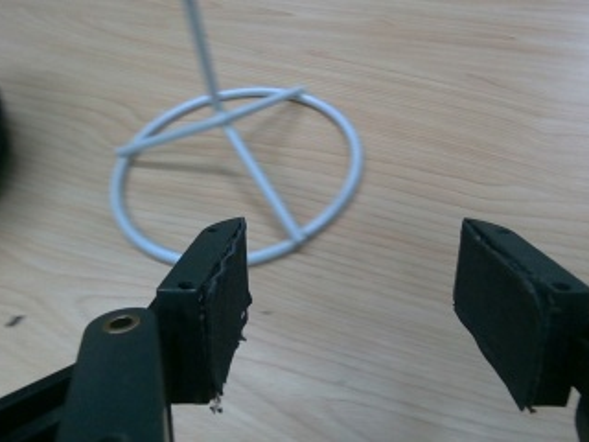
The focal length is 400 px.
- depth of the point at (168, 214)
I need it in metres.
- ~0.206m.
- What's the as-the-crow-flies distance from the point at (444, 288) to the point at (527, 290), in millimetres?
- ~96mm.
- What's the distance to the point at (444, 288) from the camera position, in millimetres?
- ~162mm.
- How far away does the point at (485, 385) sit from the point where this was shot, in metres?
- ~0.137m.
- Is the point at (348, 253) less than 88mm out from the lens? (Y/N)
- N.
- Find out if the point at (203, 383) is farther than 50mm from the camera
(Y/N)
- Y.
